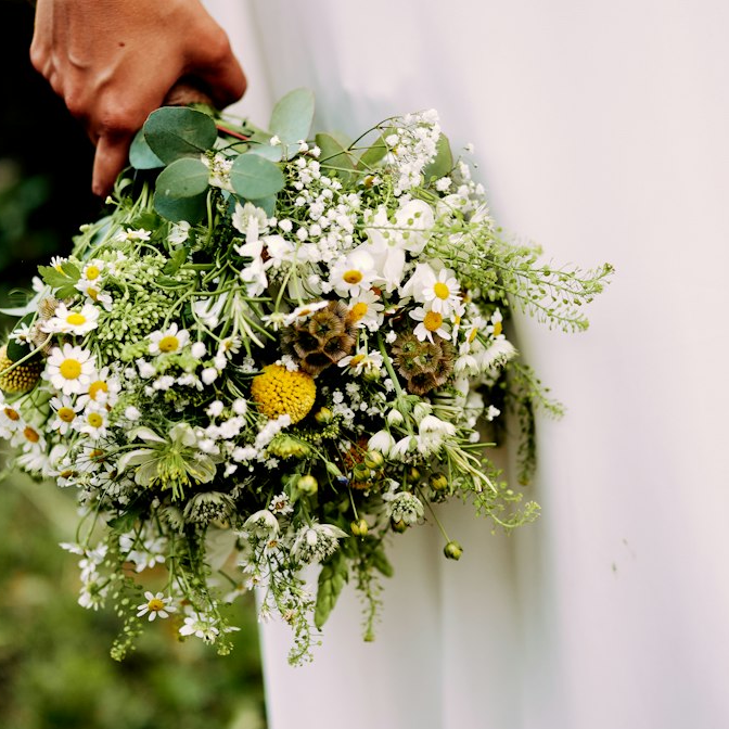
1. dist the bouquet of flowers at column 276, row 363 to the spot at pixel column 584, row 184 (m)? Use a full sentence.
As the crow flies, the bouquet of flowers at column 276, row 363 to the spot at pixel column 584, row 184 is 0.179 m.
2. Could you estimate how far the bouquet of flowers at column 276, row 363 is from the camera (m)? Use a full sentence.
The bouquet of flowers at column 276, row 363 lies at roughly 0.588 m from the camera.
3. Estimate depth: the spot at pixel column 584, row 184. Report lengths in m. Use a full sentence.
The spot at pixel column 584, row 184 sits 0.624 m from the camera.
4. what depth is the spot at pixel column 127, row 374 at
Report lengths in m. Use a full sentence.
The range from the camera to the spot at pixel column 127, row 374 is 0.576 m.
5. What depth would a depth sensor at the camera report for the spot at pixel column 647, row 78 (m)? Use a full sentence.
From where the picture was taken, the spot at pixel column 647, row 78 is about 0.605 m away.
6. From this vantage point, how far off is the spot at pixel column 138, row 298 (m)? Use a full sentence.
The spot at pixel column 138, row 298 appears at a camera distance of 0.596 m.
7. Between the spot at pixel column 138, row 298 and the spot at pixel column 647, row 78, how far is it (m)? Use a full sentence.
Between the spot at pixel column 647, row 78 and the spot at pixel column 138, row 298, the distance is 0.267 m.
